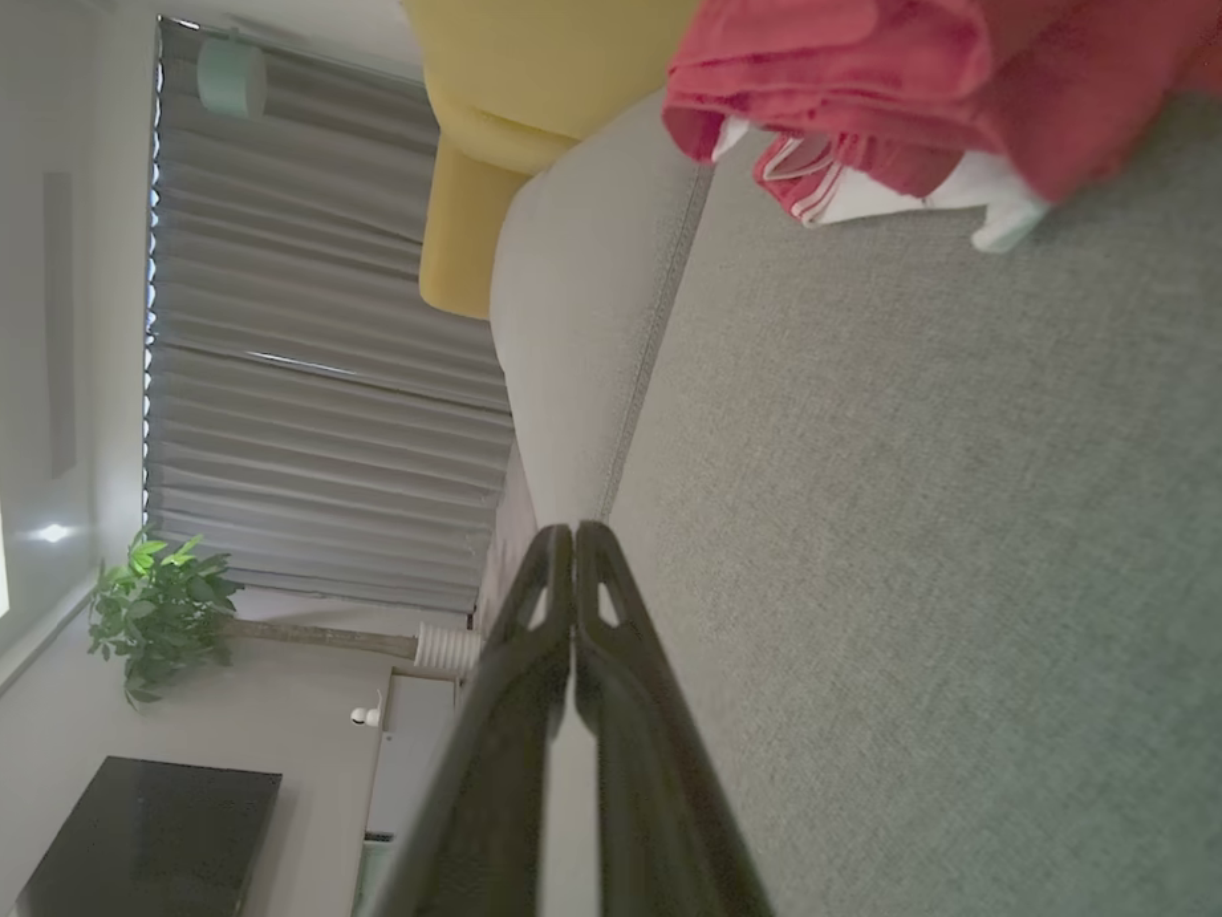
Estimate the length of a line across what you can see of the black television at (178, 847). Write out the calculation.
Real size ≈ 69.2 cm
Endpoints: (57, 835), (257, 856)
Size in the image = sqrt((257 - 57)^2 + (856 - 835)^2) = 201 px
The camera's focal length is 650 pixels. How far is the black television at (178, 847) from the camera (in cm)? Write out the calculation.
Distance = focal length * real size / size in the image = 650 * 69.2 / 201 = 223.8 cm
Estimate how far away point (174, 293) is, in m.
3.373
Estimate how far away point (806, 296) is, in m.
0.234
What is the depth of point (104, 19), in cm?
283.8
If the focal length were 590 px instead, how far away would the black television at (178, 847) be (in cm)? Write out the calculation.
Distance = focal length * real size / size in the image = 590 * 69.2 / 201 = 203.1 cm
